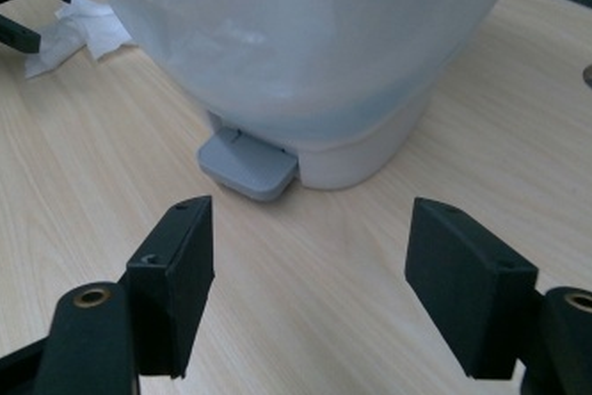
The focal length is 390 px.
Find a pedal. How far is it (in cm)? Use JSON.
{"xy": [248, 164], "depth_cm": 26.1}
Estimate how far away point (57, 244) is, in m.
0.276
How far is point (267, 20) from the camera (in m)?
0.160
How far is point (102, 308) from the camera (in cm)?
6.3
